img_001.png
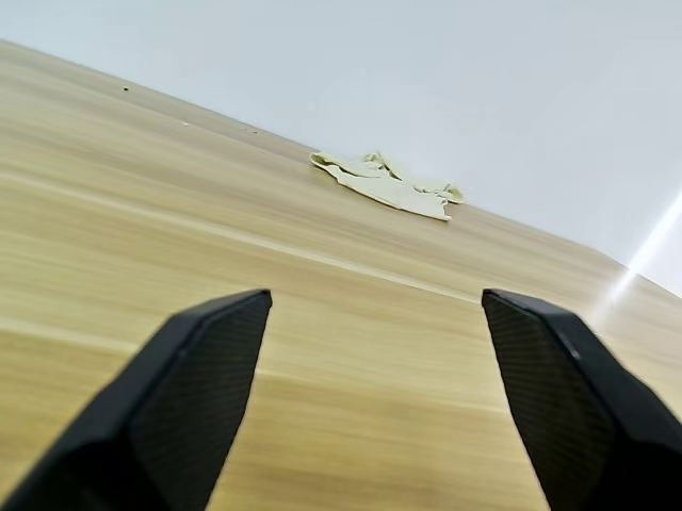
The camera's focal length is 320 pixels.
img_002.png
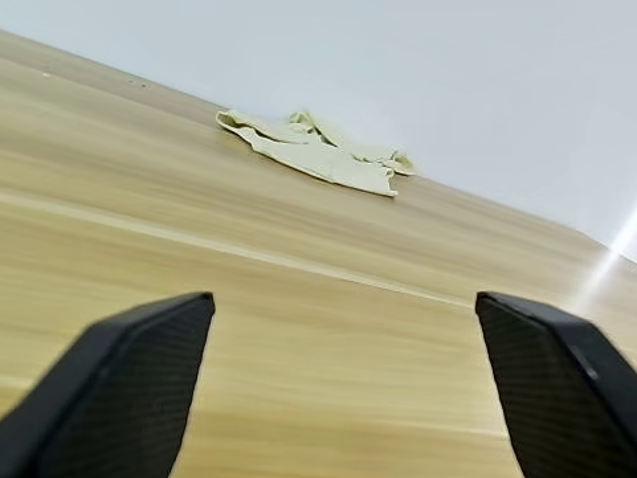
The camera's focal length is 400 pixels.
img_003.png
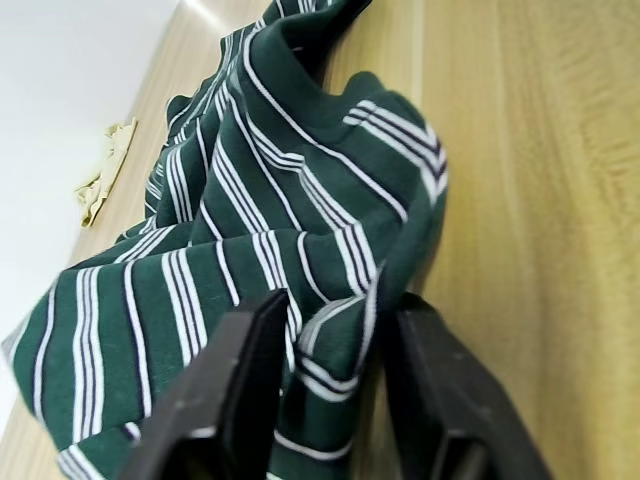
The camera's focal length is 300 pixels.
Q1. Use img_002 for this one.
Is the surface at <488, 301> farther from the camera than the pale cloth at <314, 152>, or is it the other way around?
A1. the pale cloth at <314, 152>

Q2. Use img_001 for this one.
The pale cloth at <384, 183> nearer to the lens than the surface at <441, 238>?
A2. no

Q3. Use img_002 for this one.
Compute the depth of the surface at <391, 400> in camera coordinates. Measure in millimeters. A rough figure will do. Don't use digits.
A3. one hundred eighty-four millimetres

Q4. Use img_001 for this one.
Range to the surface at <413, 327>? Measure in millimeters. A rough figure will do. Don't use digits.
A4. two hundred fifteen millimetres

